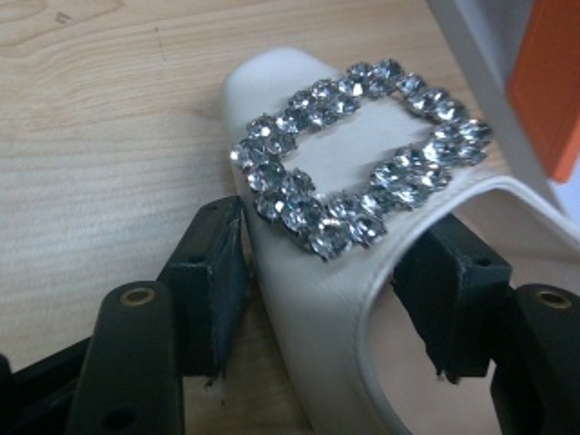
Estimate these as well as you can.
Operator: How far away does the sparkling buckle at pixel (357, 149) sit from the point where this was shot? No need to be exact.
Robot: That's 3 in.
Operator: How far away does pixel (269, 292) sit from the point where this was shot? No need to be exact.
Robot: That's 3 in.
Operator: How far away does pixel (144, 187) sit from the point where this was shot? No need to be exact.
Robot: That's 5 in.
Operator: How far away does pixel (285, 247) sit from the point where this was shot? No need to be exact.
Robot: That's 3 in.
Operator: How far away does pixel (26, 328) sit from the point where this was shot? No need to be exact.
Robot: That's 4 in.
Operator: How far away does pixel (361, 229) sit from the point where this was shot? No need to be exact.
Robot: That's 3 in.
